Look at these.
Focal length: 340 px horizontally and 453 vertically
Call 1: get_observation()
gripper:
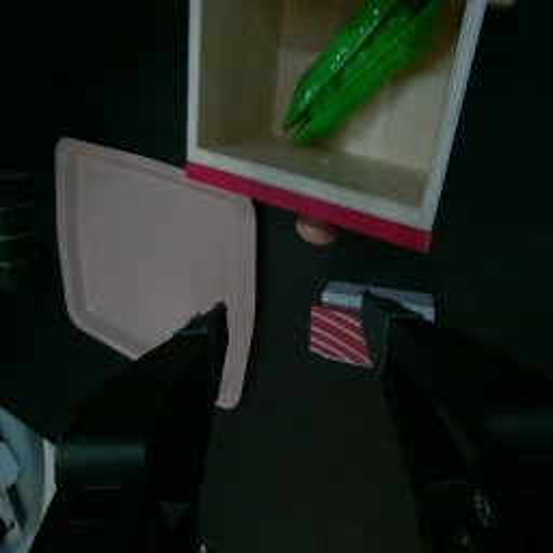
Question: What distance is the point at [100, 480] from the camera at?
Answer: 70 millimetres

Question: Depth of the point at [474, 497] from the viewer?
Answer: 77 millimetres

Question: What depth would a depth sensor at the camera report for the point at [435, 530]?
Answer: 98 millimetres

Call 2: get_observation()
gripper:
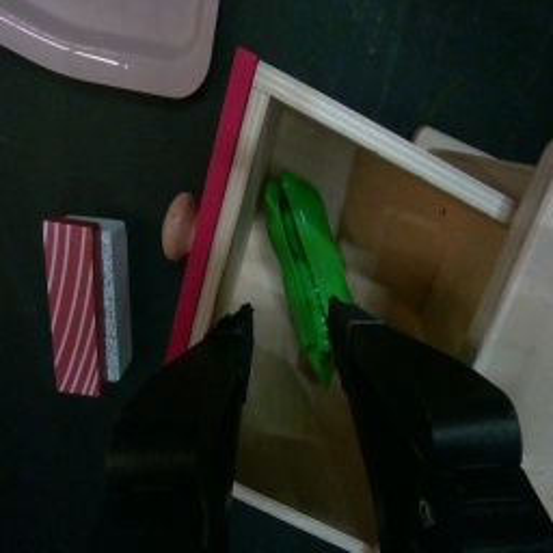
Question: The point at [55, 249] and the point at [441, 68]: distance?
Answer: 207 millimetres

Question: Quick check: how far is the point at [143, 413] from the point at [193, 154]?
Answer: 131 millimetres

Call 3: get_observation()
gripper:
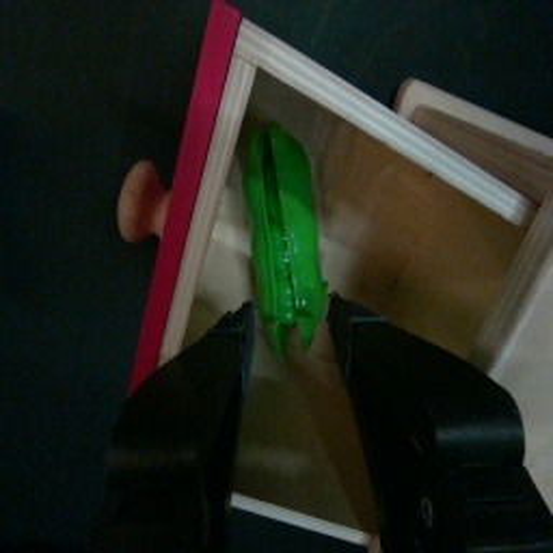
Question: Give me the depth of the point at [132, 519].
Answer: 66 millimetres

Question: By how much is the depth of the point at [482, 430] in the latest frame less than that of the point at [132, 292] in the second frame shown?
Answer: 131 millimetres

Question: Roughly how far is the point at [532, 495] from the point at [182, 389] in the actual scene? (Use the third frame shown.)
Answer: 76 millimetres

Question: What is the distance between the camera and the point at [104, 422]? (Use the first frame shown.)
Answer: 73 millimetres

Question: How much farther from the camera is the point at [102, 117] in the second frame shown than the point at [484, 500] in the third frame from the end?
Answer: 105 millimetres

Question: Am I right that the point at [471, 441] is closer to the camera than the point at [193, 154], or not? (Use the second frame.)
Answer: yes

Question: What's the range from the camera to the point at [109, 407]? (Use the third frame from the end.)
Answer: 77 millimetres

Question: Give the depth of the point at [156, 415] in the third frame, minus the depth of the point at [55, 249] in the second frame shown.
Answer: -95 millimetres

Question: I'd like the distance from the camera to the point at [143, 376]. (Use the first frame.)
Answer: 89 millimetres

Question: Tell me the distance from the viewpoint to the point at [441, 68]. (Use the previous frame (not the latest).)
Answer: 170 millimetres

